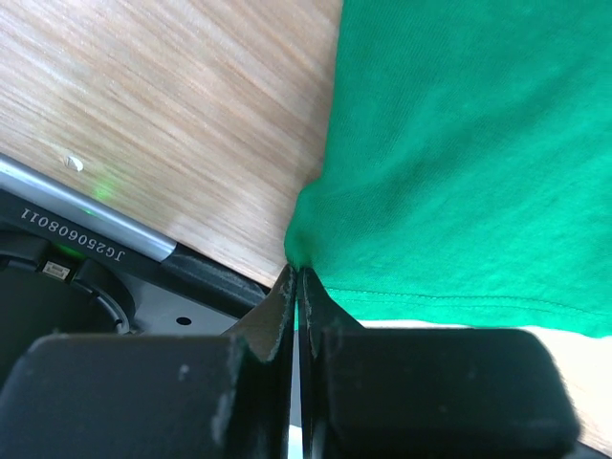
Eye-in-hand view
Is the point at [424, 121] out past 5 cm from the camera?
=> yes
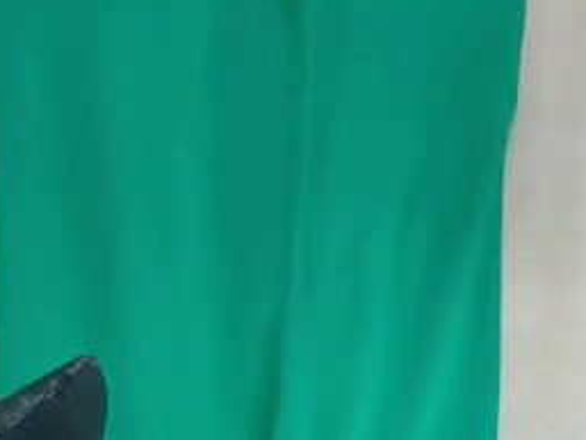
Is the point at [44, 55] out past 70 cm from the camera?
=> no
